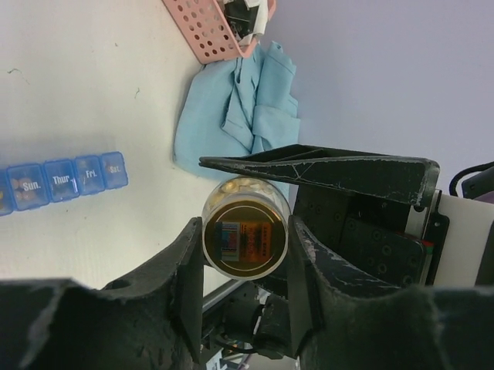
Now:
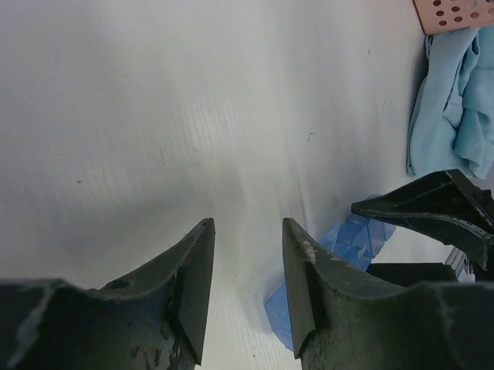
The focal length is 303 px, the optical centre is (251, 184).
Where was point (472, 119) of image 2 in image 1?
[258, 143]
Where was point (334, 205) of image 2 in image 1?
[46, 143]
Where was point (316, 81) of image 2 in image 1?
[28, 33]
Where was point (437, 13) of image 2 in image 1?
[200, 45]
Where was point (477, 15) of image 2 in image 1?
[224, 50]
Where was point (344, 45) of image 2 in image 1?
[77, 25]
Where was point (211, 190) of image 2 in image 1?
out of view
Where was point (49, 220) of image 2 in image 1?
out of view
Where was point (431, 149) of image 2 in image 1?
[203, 149]
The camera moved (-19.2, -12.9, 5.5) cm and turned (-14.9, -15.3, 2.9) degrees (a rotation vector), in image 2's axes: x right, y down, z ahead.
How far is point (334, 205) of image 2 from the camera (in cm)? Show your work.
Same point in image 1: (46, 143)
Lens distortion: small
With the camera's turn undone = (46, 143) rotated by (14.9, 15.3, -2.9) degrees = (136, 77)
Shift in x = 136 - 334 = -198 px
Pixels from centre = 136 - 251 = -115 px
Depth = (focal length * move right - pixels from centre * move ahead) / shift = (303 * (-19.2) - (-115) * 5.5) / (-198) = (-5817.6 - (-632.5)) / (-198) = -5185.1 / (-198) = 26.2 cm
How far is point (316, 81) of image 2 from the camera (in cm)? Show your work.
Same point in image 1: (28, 33)
Lens distortion: small
With the camera's turn undone = (28, 33) rotated by (14.9, 15.3, -2.9) degrees = (101, -36)
Shift in x = 101 - 316 = -215 px
Pixels from centre = 101 - 251 = -150 px
Depth = (focal length * move right - pixels from centre * move ahead) / shift = (303 * (-19.2) - (-150) * 5.5) / (-215) = (-5817.6 - (-825)) / (-215) = -4992.6 / (-215) = 23.2 cm
